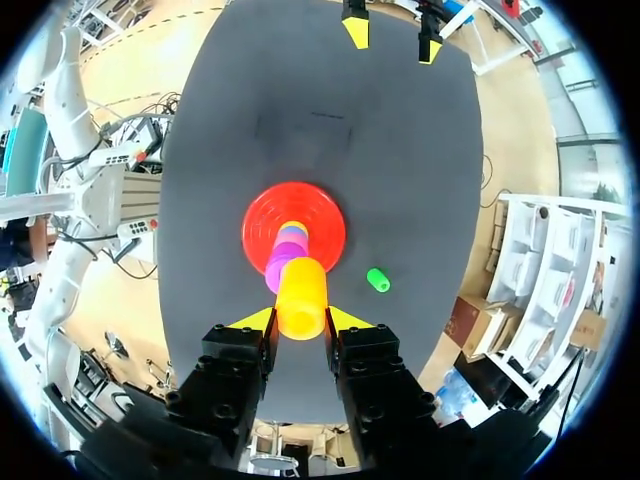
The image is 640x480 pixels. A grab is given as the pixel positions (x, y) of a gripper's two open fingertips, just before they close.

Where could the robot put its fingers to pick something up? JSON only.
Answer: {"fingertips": [[367, 287], [386, 269]]}

